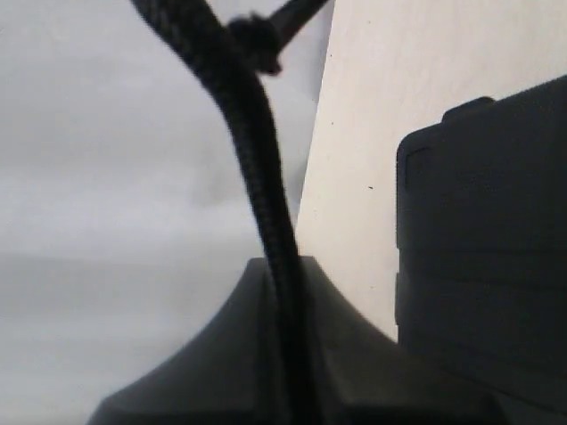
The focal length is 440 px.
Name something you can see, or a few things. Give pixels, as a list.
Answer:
- thin braided black cord (258, 151)

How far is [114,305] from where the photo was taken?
446 mm

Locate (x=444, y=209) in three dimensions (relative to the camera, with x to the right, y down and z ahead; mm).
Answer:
(71, -1, 196)

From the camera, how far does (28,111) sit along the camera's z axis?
1.250 feet

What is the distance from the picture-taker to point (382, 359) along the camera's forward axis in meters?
0.067

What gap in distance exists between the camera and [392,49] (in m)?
0.350

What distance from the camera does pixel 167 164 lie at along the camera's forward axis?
0.433 meters

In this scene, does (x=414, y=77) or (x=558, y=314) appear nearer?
(x=558, y=314)

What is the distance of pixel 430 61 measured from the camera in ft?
0.998

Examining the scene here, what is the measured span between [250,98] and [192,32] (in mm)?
14

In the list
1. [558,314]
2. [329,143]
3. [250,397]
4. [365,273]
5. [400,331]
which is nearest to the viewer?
[250,397]

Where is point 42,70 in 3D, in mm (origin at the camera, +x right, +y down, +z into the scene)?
(-208, -123, 377)

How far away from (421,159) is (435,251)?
4.6 cm

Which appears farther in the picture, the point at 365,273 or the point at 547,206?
the point at 365,273

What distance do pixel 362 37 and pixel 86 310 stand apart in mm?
370

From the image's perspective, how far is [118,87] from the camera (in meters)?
0.401

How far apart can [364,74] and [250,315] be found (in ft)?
1.135

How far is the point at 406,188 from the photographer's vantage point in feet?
0.732
